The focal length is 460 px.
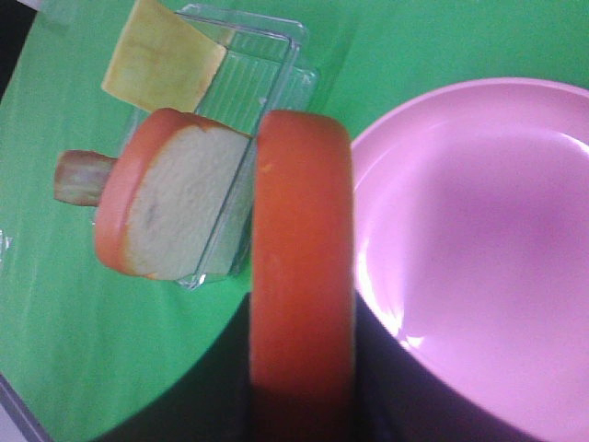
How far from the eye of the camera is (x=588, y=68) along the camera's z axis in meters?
0.261

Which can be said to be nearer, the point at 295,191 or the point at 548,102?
the point at 295,191

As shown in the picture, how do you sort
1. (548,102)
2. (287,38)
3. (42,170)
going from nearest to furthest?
(548,102) → (287,38) → (42,170)

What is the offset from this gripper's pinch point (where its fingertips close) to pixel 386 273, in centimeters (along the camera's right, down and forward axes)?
(5.7, 1.1, 16.4)

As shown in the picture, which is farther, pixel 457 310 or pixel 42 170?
pixel 42 170

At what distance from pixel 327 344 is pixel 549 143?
22.4 centimetres

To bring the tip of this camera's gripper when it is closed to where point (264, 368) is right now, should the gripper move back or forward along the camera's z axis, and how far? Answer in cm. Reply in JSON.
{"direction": "back", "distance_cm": 4.1}

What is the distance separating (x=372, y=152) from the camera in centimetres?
29.3

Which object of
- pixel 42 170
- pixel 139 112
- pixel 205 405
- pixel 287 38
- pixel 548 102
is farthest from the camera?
pixel 42 170

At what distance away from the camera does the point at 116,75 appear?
1.182 feet

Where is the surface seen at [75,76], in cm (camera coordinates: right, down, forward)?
(-25.9, -15.2, 55.1)

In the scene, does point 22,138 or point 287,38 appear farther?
point 22,138

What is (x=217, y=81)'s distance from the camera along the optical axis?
404mm

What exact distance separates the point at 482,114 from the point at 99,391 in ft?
1.267

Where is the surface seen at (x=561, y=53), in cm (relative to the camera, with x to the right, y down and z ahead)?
(15.4, -8.7, 26.9)

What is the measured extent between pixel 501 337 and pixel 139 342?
292 mm

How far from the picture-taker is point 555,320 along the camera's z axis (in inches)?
9.23

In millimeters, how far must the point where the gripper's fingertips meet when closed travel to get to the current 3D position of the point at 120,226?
161

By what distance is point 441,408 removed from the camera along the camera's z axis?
7.0 cm

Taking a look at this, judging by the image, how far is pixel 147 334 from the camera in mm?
396

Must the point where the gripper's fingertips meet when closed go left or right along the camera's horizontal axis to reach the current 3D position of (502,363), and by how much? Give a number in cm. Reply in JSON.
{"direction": "right", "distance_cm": 10.9}

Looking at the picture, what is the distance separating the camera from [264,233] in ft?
0.271

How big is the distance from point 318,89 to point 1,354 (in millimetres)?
458

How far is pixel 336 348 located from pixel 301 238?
0.79 inches

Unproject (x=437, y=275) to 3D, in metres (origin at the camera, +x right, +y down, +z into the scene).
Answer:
(0.083, 0.041, 0.269)

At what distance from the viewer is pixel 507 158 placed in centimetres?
26.2

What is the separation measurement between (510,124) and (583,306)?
0.338ft
